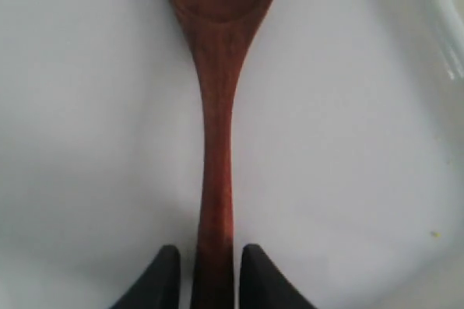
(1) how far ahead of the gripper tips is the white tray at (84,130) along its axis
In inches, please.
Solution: 1.1
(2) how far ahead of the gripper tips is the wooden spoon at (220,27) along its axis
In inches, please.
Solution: 1.1
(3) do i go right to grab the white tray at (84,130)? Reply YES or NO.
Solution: NO
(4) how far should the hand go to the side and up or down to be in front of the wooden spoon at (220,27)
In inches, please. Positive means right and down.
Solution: (0.1, -2.8)
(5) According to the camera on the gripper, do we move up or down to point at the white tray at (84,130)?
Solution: up
